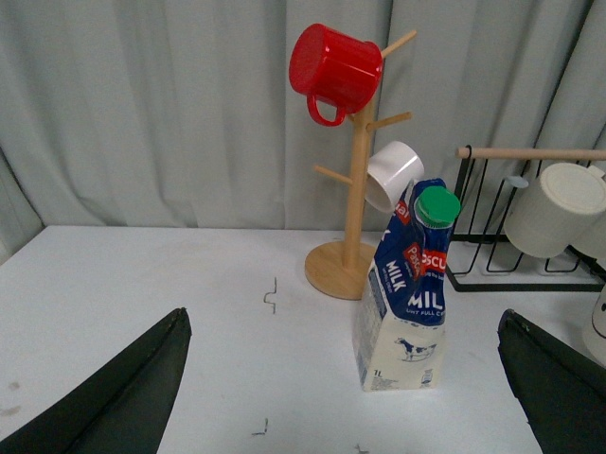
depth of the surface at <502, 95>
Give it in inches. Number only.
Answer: 20
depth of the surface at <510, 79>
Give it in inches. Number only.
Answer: 19
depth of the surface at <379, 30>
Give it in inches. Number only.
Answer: 18
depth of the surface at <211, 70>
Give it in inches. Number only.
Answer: 18
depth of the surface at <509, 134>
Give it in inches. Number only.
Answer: 20
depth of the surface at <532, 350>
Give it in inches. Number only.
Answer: 3
